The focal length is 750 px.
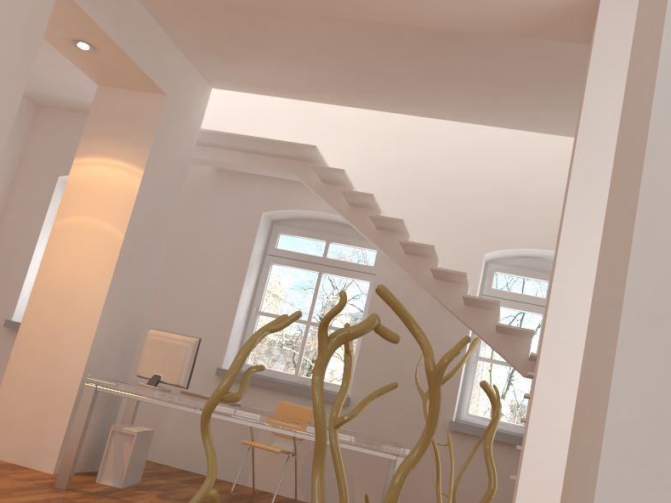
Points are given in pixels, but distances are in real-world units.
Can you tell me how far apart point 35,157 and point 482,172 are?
4929 millimetres

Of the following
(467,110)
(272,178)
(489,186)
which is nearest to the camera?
(467,110)

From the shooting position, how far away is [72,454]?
5108mm

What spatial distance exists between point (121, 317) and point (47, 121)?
358 centimetres

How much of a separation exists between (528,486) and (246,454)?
397 cm

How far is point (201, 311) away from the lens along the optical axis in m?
7.65

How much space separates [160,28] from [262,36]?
85 cm

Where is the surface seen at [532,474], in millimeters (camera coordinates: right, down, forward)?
(772, 872, 2942)

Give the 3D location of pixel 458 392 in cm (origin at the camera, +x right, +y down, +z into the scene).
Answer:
(115, 132, 702)

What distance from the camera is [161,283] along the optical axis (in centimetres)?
782

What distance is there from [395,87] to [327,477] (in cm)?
360

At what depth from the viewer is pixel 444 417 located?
6.90m

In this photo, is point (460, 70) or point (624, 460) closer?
point (624, 460)

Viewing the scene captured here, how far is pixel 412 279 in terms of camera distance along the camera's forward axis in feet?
23.8

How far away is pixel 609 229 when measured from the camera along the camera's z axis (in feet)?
3.09

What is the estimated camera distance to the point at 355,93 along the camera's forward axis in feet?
20.3

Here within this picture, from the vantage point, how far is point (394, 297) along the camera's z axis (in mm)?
966

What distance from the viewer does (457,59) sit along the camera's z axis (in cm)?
517

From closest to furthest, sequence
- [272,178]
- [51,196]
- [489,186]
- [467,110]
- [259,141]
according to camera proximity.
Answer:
[467,110]
[259,141]
[489,186]
[272,178]
[51,196]

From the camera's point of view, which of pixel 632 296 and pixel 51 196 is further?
pixel 51 196

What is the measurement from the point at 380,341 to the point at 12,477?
11.0ft

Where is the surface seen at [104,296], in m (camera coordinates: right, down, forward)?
(-1.75, 0.34, 5.78)

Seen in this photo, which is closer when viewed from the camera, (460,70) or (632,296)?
(632,296)
